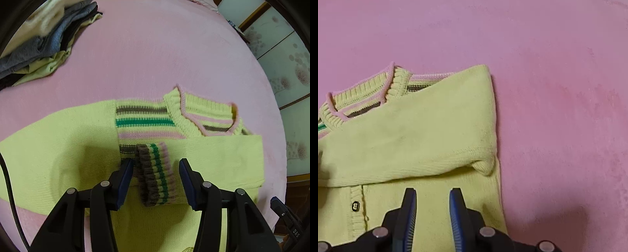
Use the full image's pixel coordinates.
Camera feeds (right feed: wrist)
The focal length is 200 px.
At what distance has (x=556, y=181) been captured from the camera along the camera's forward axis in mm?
164

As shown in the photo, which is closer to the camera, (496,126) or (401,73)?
(496,126)

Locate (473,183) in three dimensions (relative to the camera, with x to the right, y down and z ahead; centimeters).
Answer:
(0.1, 5.1, 17.2)

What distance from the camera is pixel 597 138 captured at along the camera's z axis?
0.172 m

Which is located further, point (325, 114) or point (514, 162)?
point (325, 114)

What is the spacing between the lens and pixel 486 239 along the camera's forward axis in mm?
75

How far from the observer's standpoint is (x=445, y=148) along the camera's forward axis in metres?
0.178

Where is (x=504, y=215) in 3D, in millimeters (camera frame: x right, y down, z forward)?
(30, 76, 159)

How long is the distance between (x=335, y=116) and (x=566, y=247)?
312 millimetres

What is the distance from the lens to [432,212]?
167 millimetres

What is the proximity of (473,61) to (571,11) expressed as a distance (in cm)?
19.5

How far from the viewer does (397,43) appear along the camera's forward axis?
0.278m

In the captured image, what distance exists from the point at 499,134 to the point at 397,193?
0.115 m

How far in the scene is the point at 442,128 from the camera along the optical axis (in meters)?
0.189

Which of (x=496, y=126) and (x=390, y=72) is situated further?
(x=390, y=72)

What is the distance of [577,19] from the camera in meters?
0.244

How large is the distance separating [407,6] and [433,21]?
101 millimetres

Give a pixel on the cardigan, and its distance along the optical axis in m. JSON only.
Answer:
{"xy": [418, 139], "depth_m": 0.188}
